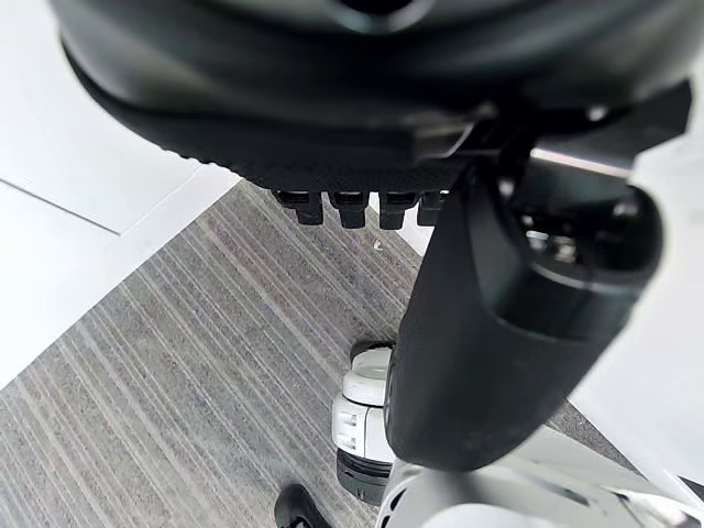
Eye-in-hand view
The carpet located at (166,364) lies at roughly 626 mm from the camera.
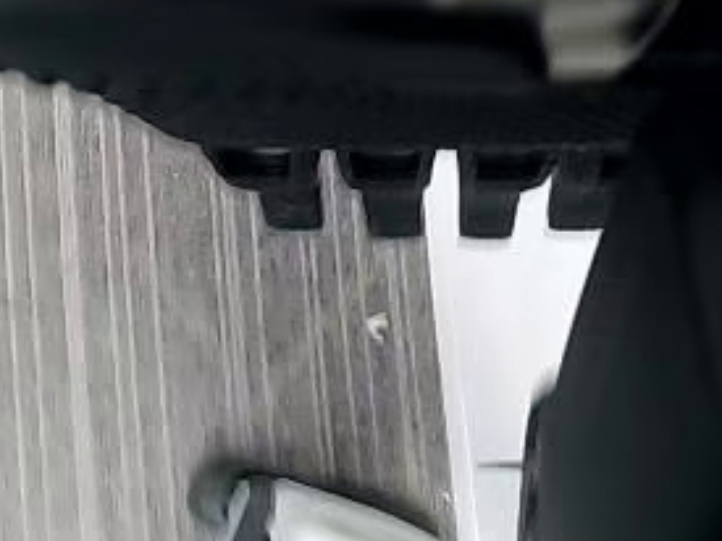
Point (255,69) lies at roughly 60 mm from the camera.
